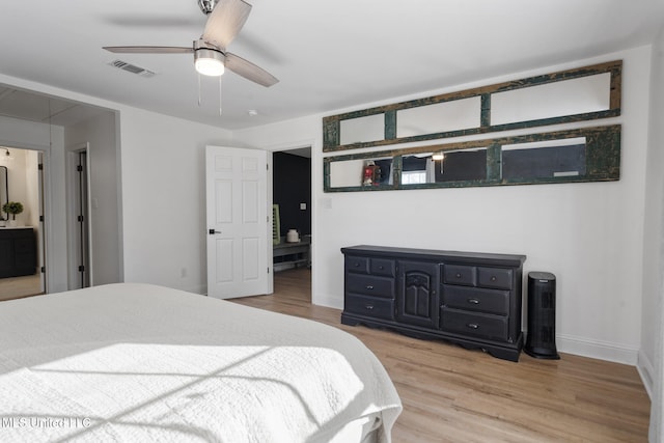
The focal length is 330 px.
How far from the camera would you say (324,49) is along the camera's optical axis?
2551 mm

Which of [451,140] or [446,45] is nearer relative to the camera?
[446,45]

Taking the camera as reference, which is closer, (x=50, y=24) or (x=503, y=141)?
(x=50, y=24)

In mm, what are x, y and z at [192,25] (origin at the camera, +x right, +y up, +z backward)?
(-930, 1306, -2229)

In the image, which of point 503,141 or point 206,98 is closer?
point 503,141

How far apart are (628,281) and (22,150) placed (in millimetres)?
9166

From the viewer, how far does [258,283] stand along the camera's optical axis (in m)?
4.73

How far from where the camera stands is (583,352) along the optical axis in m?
2.73

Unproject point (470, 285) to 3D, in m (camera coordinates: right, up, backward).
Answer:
(1.16, -0.54, -2.79)

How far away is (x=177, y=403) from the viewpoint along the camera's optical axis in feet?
2.66

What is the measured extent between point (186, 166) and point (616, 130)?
458 cm

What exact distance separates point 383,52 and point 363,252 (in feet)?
5.88

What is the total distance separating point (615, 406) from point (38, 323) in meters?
3.08

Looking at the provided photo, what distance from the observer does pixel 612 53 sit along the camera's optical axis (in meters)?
2.60

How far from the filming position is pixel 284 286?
209 inches

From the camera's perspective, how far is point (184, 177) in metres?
4.48

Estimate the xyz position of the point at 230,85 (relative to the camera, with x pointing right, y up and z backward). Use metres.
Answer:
(-0.98, 1.32, -3.25)

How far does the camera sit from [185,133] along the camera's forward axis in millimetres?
4480

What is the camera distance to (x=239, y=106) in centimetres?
387

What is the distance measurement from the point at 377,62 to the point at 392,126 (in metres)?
0.94

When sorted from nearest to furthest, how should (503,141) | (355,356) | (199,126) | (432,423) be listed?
(355,356) < (432,423) < (503,141) < (199,126)

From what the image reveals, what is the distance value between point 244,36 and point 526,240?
2.82 metres

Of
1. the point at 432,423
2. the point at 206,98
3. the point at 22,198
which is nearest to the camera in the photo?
the point at 432,423
